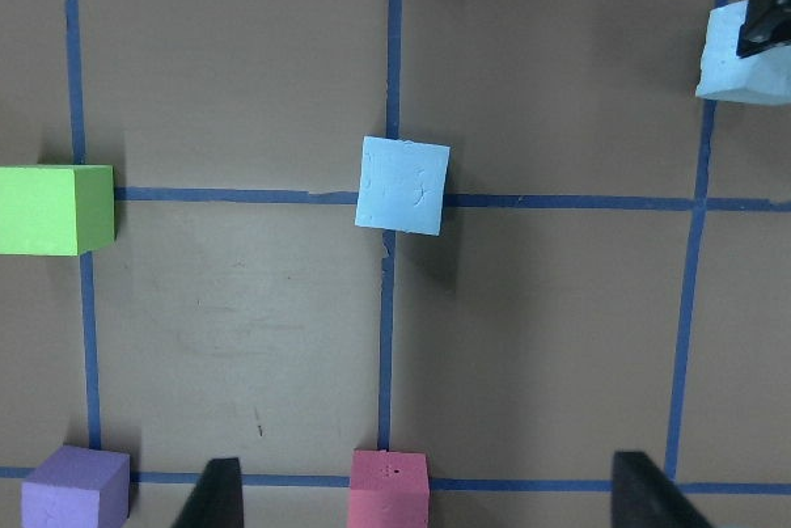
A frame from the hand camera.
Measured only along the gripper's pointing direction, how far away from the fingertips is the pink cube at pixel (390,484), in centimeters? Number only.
28.1
